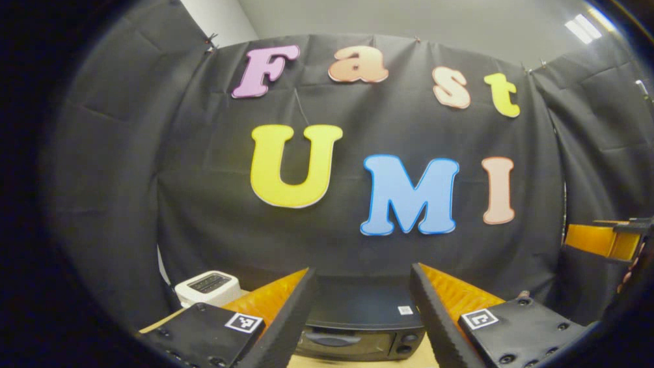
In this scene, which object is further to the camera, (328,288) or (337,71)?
(337,71)

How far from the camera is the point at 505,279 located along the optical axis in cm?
58.5

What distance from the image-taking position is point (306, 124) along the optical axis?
2.464 ft

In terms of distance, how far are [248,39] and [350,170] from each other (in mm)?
2441

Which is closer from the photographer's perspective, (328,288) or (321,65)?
(328,288)

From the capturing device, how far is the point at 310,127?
0.742 m

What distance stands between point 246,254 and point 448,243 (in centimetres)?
76.5

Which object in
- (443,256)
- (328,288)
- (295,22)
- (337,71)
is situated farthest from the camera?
(295,22)

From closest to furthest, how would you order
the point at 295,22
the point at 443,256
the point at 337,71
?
the point at 443,256 → the point at 337,71 → the point at 295,22

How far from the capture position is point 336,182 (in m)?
0.713

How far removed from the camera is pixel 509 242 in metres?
0.593

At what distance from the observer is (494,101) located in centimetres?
64.5

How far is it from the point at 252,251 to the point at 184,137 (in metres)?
0.650

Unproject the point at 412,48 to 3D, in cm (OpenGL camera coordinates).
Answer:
(37.1, 72.4, -71.8)

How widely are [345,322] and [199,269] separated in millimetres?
745

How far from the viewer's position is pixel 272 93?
0.783 m

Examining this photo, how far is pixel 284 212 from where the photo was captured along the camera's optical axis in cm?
71.8

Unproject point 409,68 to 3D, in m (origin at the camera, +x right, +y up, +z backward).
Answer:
(0.338, 0.570, -0.715)

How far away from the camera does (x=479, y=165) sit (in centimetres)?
64.8

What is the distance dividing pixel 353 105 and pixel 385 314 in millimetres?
780

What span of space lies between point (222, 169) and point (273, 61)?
2.017 ft

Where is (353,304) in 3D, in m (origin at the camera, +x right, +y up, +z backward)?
(0.055, -0.359, -0.457)

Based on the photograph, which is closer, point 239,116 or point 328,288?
point 328,288
